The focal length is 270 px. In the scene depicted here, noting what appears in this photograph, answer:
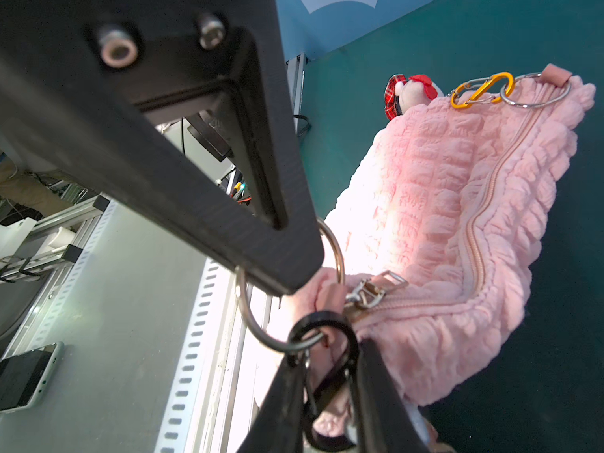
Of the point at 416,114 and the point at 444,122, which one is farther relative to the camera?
the point at 416,114

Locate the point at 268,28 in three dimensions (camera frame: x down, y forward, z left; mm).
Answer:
(-49, 69, 9)

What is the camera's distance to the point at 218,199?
0.060 metres

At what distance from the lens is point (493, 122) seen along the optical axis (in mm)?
180

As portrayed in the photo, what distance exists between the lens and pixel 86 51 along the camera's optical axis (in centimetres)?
4.8

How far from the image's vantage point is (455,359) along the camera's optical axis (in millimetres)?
107

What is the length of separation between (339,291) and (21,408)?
1.930 ft

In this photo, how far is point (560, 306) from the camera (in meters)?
0.181

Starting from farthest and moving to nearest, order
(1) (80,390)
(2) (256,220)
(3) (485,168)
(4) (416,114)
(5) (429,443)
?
(1) (80,390)
(4) (416,114)
(3) (485,168)
(5) (429,443)
(2) (256,220)

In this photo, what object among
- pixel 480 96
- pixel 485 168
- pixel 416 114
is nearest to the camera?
pixel 485 168

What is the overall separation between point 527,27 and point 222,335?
0.519m

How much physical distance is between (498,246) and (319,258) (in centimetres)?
11.1

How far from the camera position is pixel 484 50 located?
1.091ft

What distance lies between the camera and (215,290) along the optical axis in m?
0.355

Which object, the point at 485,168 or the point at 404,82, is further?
the point at 404,82

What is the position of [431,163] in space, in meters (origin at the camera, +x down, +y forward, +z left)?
(-0.044, 0.189, -0.096)

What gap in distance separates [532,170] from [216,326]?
1.073 ft

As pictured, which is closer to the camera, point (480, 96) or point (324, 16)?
point (480, 96)

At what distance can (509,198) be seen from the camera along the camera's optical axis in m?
0.145

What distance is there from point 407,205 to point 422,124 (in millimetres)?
80

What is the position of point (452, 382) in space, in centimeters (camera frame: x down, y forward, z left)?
(6.0, 10.9, -6.3)

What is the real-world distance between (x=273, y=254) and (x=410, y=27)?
54.4 cm

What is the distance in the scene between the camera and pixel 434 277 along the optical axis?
139 mm
